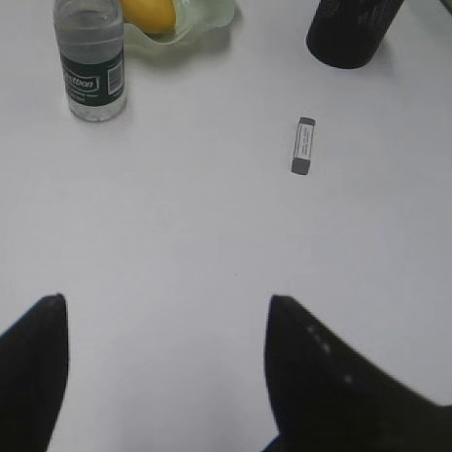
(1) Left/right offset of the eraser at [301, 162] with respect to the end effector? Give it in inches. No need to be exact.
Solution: Right: 5 in
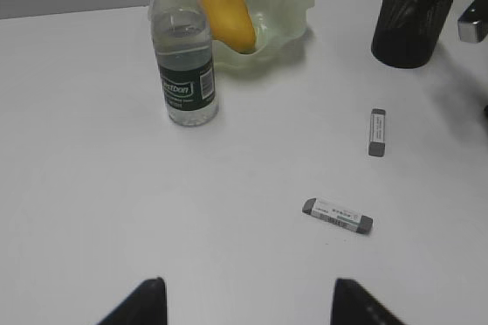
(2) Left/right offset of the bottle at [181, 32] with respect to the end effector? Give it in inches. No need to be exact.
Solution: Left: 2 in
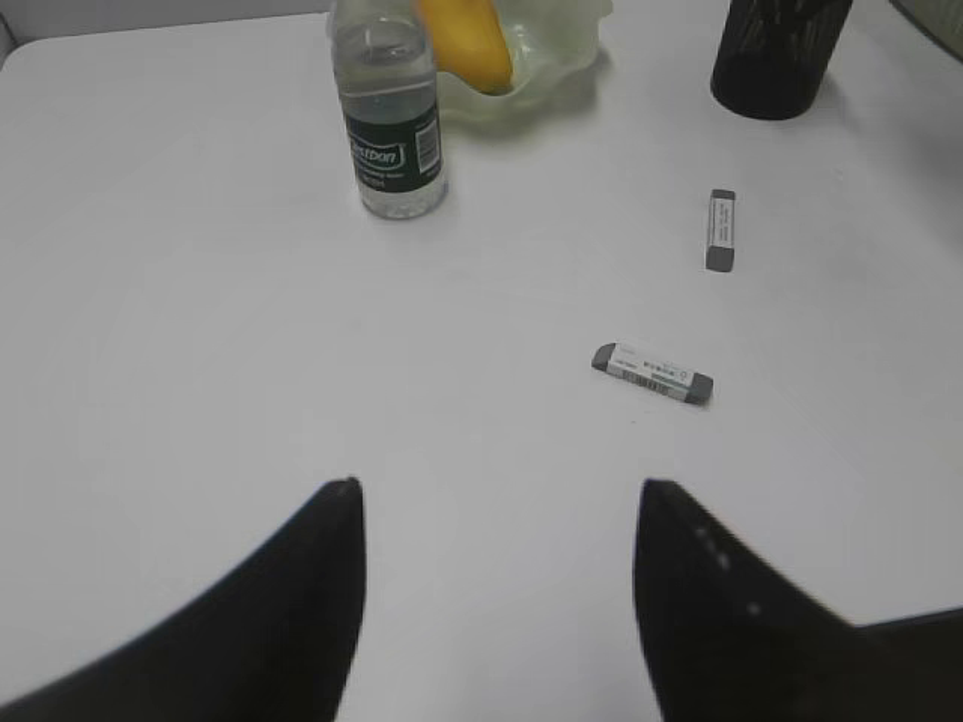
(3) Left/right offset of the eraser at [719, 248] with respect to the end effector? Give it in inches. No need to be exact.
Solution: Right: 6 in
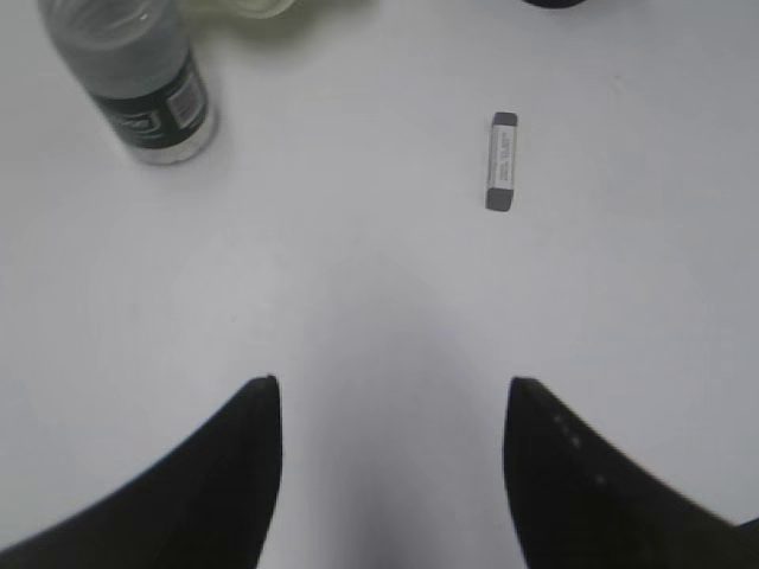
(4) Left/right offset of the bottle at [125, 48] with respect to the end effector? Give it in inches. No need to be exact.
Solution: Left: 5 in
